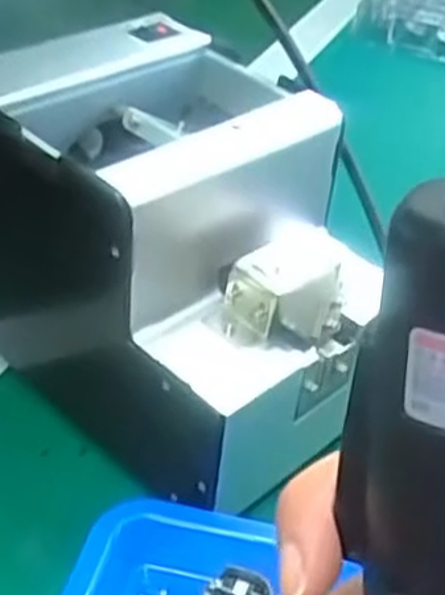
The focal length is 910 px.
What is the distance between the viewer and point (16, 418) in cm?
43.7

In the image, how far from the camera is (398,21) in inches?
34.08

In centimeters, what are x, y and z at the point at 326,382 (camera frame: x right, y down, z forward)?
(4.5, 3.7, 38.9)

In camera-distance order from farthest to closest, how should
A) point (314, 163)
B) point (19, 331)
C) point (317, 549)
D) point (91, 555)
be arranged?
point (19, 331) > point (314, 163) > point (91, 555) > point (317, 549)

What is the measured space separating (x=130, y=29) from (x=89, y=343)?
0.154 metres

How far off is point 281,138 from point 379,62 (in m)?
0.502

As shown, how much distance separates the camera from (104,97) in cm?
40.7

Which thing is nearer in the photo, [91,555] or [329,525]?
[329,525]

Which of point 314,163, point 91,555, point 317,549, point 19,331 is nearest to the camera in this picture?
point 317,549

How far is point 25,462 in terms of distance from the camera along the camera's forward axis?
1.377 feet

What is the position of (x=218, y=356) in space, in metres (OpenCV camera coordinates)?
(-0.001, 0.024, 0.374)

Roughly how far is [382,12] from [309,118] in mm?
524

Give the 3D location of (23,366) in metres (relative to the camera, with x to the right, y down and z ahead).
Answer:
(-0.099, 0.035, 0.463)

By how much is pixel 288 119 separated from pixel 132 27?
3.88 inches

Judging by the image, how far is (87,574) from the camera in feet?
1.153

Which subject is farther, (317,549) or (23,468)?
(23,468)

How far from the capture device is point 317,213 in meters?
0.425

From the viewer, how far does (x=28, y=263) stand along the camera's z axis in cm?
45.4

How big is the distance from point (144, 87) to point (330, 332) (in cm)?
14.4

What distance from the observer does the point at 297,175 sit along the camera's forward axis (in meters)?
0.403

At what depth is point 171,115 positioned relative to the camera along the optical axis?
447 mm

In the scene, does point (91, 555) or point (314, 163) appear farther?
point (314, 163)
